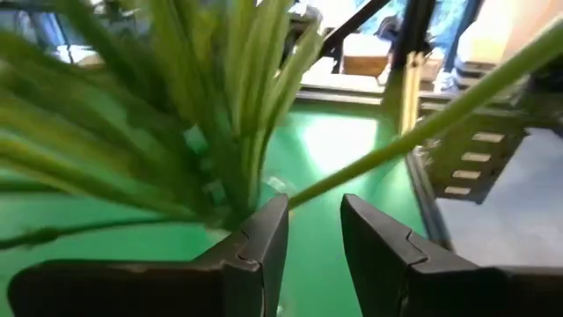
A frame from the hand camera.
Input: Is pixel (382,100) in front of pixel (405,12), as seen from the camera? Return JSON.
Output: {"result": false}
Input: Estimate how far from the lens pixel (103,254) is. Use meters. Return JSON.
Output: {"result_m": 0.277}
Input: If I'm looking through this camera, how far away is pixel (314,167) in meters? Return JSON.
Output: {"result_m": 0.403}
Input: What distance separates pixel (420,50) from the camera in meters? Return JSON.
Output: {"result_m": 0.483}
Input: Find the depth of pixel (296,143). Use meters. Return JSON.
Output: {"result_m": 0.453}
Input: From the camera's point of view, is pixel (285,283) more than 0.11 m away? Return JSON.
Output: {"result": true}
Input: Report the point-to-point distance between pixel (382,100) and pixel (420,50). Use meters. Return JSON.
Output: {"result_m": 0.107}
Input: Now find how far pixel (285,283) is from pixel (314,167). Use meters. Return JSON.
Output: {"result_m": 0.180}
